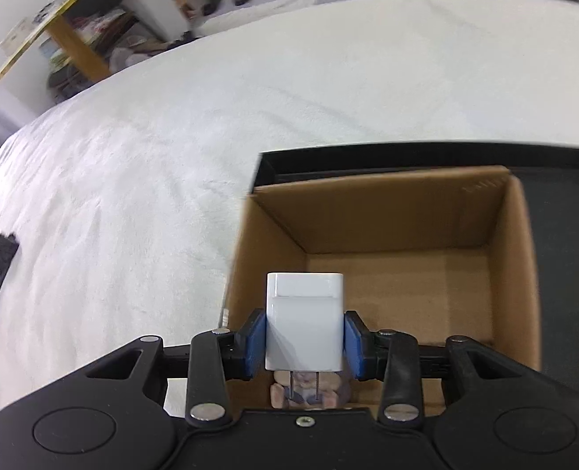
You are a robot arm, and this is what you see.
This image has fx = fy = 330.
**From this vantage point, how far off is the spot at <249, 304>? In cm, please. Return JSON.**
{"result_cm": 17.7}

**Which has the lower depth value, the spot at <224, 22> or the spot at <41, 231>? Return JSON.**
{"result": "spot at <41, 231>"}

**I'd like to know which is nearer the camera: the spot at <349, 213> or the spot at <529, 447>. Return JSON.**
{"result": "spot at <529, 447>"}

**please estimate depth for the spot at <564, 103>
In cm, please. Return JSON.**
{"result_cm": 23.5}

**What's the camera's distance to the spot at <440, 103>? In cm, please. Return JSON.**
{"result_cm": 28.9}

**The spot at <564, 103> to the spot at <529, 447>, how far? In cm, please. Return JSON.**
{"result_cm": 35.9}

